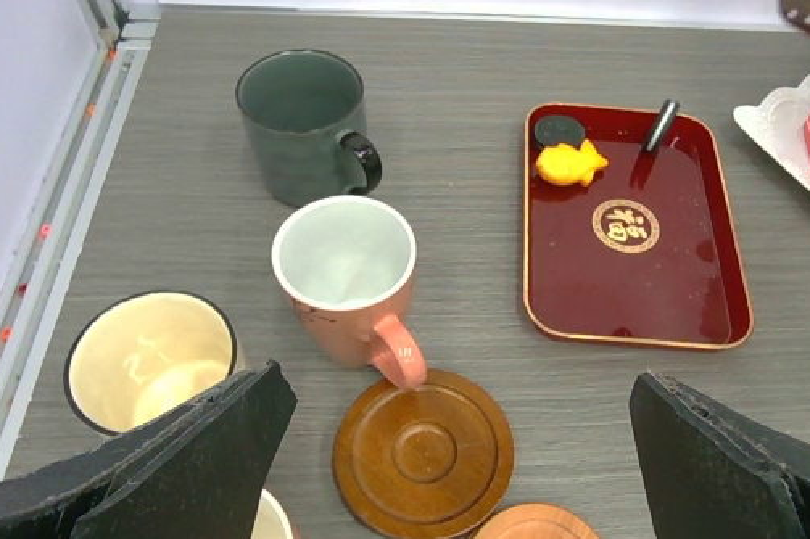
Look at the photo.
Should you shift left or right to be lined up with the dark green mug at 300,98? Left.
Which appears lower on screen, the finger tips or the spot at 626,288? The finger tips.
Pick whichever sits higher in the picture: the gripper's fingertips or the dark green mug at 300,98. The dark green mug at 300,98.
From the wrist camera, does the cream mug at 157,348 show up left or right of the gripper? Left.
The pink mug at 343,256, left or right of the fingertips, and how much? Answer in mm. Left: 77 mm.
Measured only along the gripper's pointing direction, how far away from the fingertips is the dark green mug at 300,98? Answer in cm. 36 cm.
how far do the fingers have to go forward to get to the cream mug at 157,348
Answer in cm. 14 cm.
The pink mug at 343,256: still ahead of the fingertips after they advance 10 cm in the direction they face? Yes.
